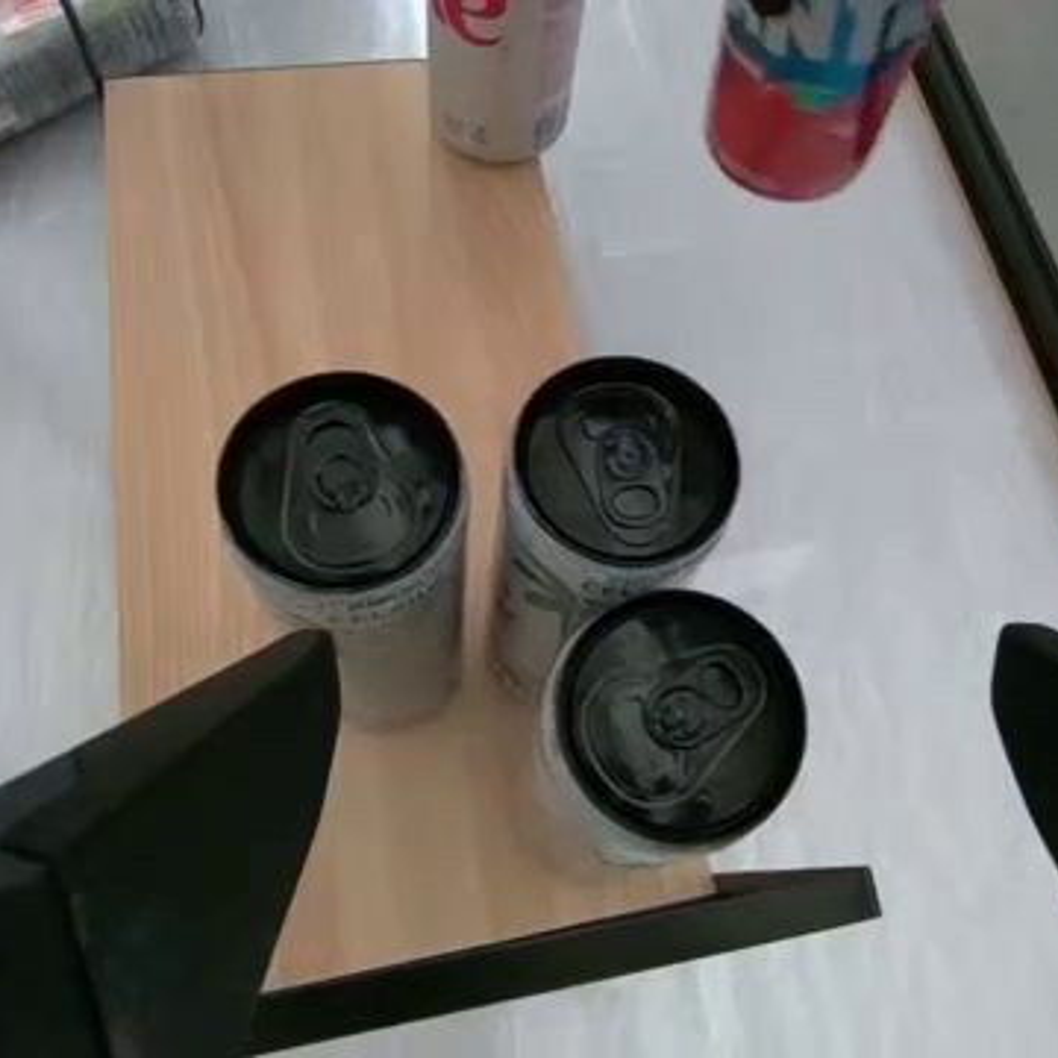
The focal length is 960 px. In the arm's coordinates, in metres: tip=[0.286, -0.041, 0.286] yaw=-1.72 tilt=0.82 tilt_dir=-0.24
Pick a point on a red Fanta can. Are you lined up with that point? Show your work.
Red Fanta can: pixel (818, 54)
Going straight down, the gripper lands at: (580, 827)
Error right in the picture ≈ 0.070 m
Error up in the picture ≈ 0.225 m
Picture right, in the arm's axes = (cos(yaw), sin(yaw)) = (cos(-1.72), sin(-1.72)) = (-0.149, -0.989)
Picture up, in the arm's axes = (-sin(yaw), cos(yaw)) = (0.989, -0.149)
Move = error right × picture right + error up × picture up = 0.070 × (-0.149, -0.989) + 0.225 × (0.989, -0.149) = (0.212, -0.103) m
Target = tip + move = (0.286, -0.041) + (0.212, -0.103) = (0.498, -0.144) m
Length of the move = √(0.212² + (-0.103)²) = 0.236 m
Lined up (within 0.02 m)? 0.236 ≥ 0.02, so no
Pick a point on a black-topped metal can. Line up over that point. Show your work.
Black-topped metal can: pixel (674, 709)
Going straight down, the gripper lands at: (580, 827)
Error right in the picture ≈ 0.019 m
Error up in the picture ≈ 0.023 m
Picture right, in the arm's axes = (cos(yaw), sin(yaw)) = (cos(-1.72), sin(-1.72)) = (-0.149, -0.989)
Picture up, in the arm's axes = (-sin(yaw), cos(yaw)) = (0.989, -0.149)
Move = error right × picture right + error up × picture up = 0.019 × (-0.149, -0.989) + 0.023 × (0.989, -0.149) = (0.020, -0.022) m
Target = tip + move = (0.286, -0.041) + (0.020, -0.022) = (0.306, -0.063) m
Length of the move = √(0.020² + (-0.022)²) = 0.030 m
Lined up to begin with (within 0.02 m)? 0.030 ≥ 0.02, so no
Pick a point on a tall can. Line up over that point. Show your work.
Tall can: pixel (504, 42)
Going straight down, the gripper lands at: (580, 827)
Error right in the picture ≈ -0.026 m
Error up in the picture ≈ 0.308 m
Picture right, in the arm's axes = (cos(yaw), sin(yaw)) = (cos(-1.72), sin(-1.72)) = (-0.149, -0.989)
Picture up, in the arm's axes = (-sin(yaw), cos(yaw)) = (0.989, -0.149)
Move = error right × picture right + error up × picture up = -0.026 × (-0.149, -0.989) + 0.308 × (0.989, -0.149) = (0.308, -0.020) m
Target = tip + move = (0.286, -0.041) + (0.308, -0.020) = (0.594, -0.061) m
Length of the move = √(0.308² + (-0.020)²) = 0.309 m
Lined up to begin with (within 0.02 m)? 0.309 ≥ 0.02, so no
